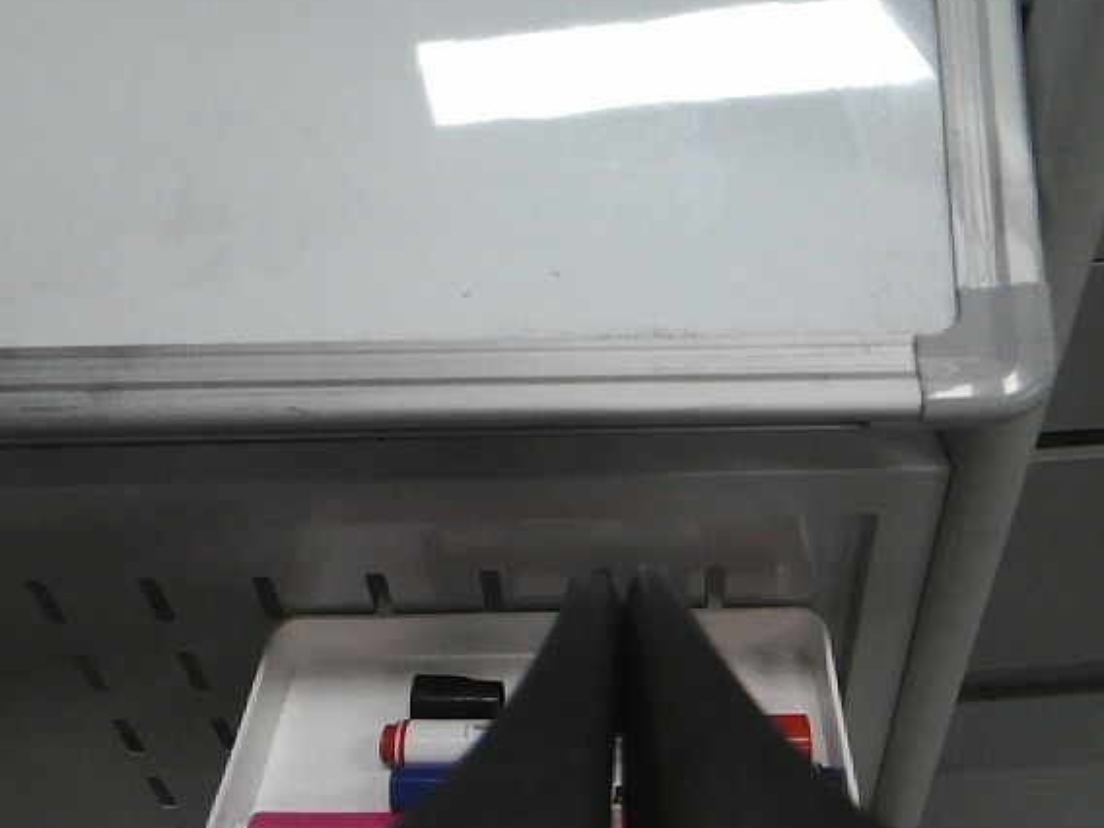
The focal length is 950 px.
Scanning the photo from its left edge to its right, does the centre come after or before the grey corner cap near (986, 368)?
Before
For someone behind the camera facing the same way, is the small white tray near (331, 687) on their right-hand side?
No
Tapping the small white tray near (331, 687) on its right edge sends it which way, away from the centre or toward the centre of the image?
Away from the centre
